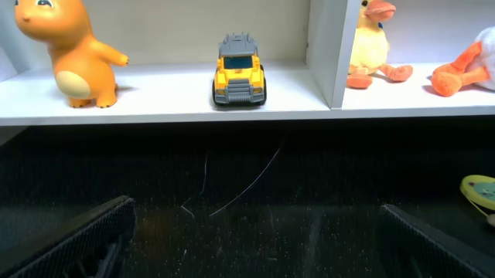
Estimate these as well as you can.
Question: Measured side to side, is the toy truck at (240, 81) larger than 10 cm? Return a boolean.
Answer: false

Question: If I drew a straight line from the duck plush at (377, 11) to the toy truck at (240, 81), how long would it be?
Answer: 20.0 cm

